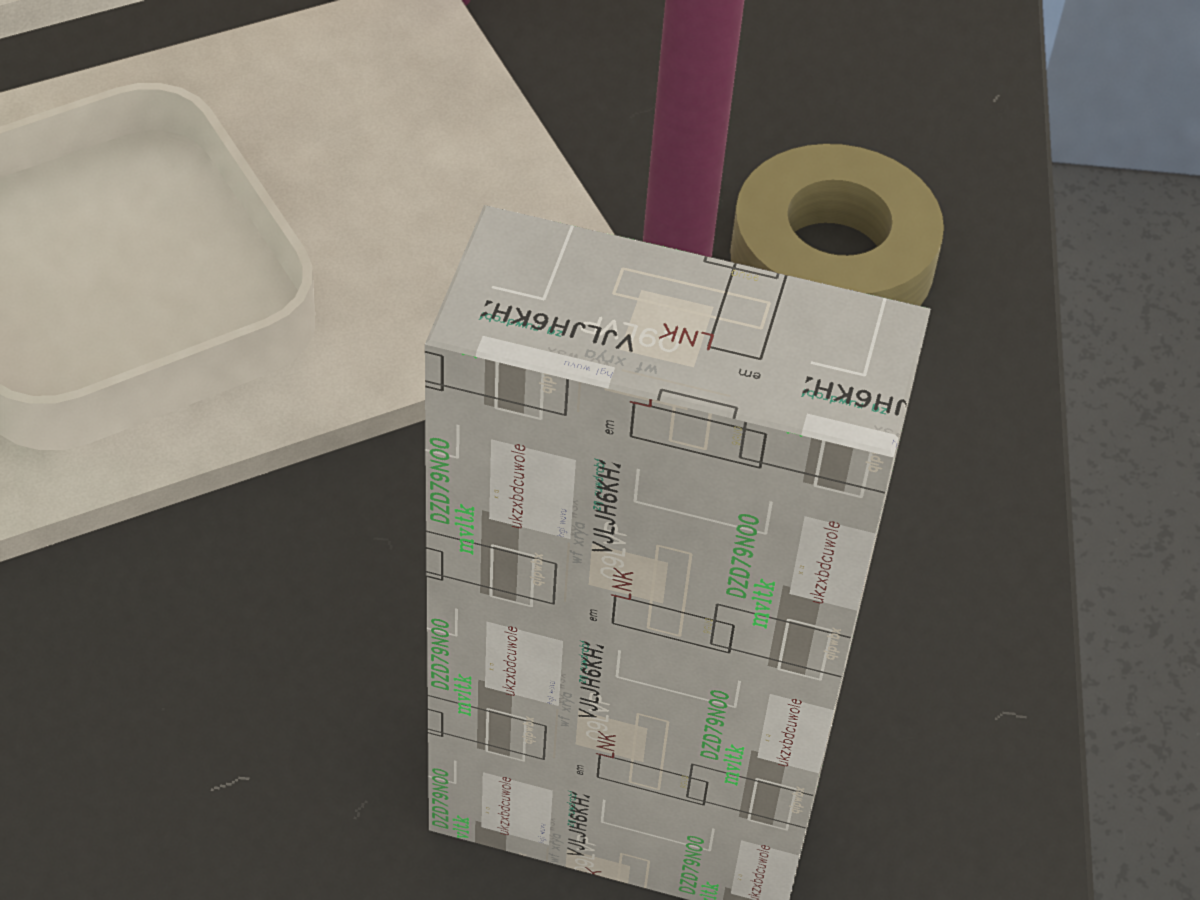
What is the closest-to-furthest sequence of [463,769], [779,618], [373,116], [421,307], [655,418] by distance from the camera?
1. [655,418]
2. [779,618]
3. [463,769]
4. [421,307]
5. [373,116]

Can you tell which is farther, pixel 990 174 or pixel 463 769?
pixel 990 174

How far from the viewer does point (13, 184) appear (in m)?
0.73

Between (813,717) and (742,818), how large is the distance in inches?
2.00

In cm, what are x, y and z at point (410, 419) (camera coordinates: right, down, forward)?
(-5.5, -0.9, 69.3)

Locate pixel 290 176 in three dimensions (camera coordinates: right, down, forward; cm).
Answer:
(-9.6, -8.4, 74.2)

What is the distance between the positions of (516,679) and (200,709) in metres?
0.12

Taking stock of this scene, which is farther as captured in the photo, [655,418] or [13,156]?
[13,156]

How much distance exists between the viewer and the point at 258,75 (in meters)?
0.77

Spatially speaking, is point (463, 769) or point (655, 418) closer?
point (655, 418)

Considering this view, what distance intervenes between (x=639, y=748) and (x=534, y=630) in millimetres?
45

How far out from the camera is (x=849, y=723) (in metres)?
0.64

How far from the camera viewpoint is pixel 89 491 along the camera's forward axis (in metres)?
0.66

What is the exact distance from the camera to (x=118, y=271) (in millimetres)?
710

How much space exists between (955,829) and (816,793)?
3.7 centimetres

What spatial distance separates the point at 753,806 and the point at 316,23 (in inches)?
13.46

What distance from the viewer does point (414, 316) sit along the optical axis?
2.326ft

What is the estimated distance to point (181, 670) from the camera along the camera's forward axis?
0.64 meters

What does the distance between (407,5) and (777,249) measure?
0.16m

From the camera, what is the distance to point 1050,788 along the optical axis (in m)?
0.63

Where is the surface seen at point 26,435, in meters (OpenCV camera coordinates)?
(-0.159, -0.004, 0.667)

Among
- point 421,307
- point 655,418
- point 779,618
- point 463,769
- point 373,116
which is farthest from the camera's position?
point 373,116

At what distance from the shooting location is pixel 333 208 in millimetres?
735
